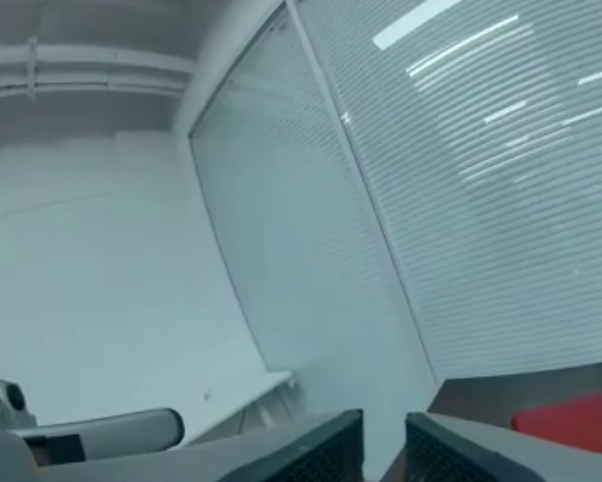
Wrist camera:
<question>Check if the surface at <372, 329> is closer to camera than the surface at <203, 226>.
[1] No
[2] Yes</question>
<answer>[2] Yes</answer>
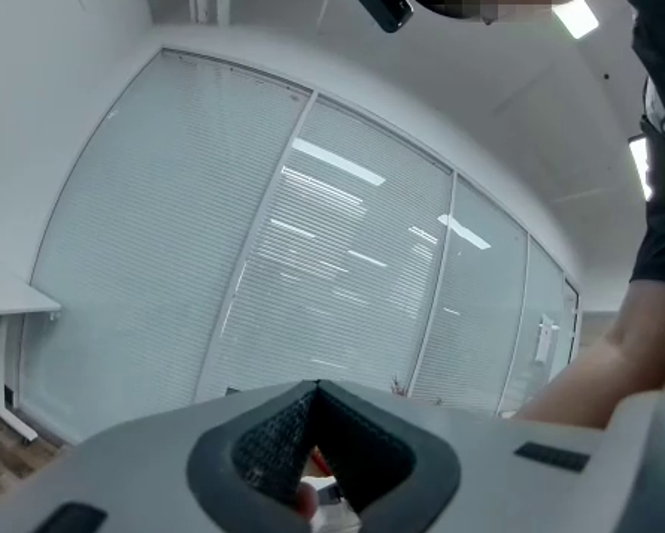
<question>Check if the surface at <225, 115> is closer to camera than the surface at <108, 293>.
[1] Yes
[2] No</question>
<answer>[2] No</answer>
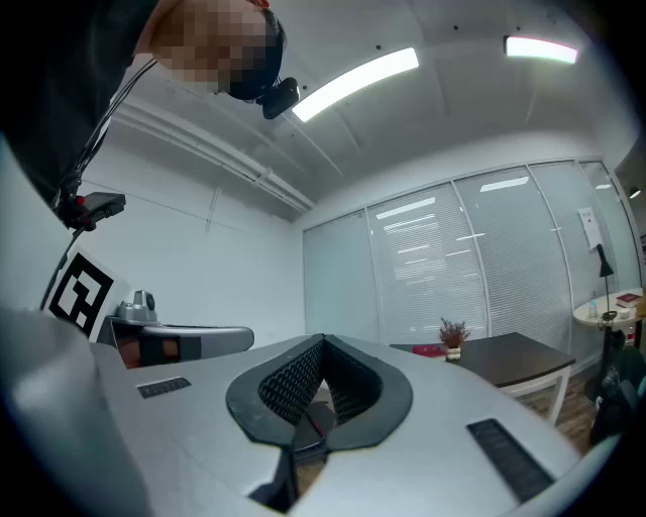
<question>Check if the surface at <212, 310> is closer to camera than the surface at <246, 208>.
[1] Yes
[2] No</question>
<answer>[1] Yes</answer>
